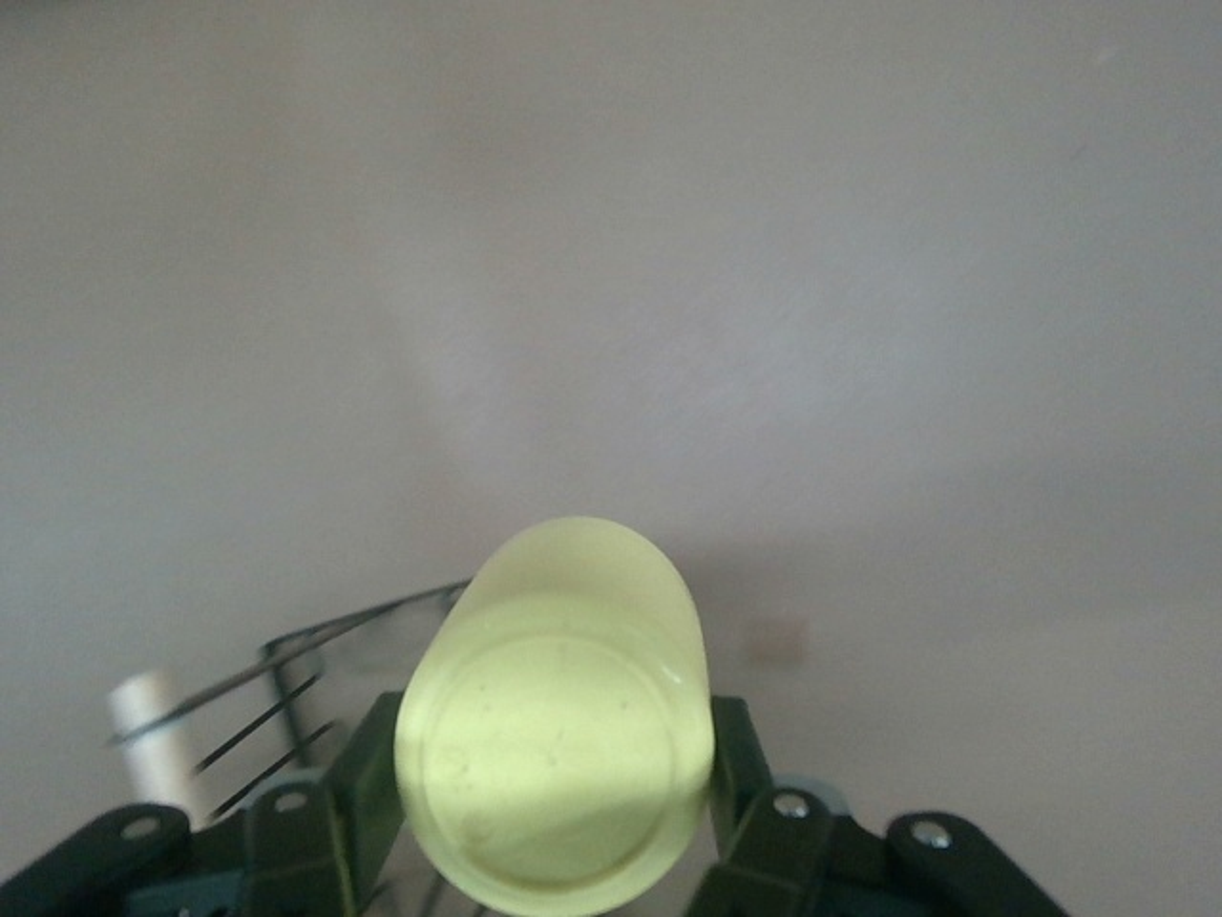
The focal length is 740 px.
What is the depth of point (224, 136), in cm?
40.5
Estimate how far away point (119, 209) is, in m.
0.412
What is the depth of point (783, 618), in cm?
37.2
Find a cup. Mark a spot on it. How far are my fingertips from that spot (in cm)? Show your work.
Where the fingertips would meet: pixel (567, 730), depth ≈ 16.4 cm
Cup: pixel (554, 730), depth ≈ 12.8 cm
Forward = object depth - fingertip depth = 12.8 - 16.4 = -3.6 cm
Right of the fingertips ≈ 0.0 cm
Down from the fingertips ≈ -1.3 cm
Straight-line distance = √(forward² + right² + down²) = √((-3.6)² + 0.0² + (-1.3)²) = 3.8 cm
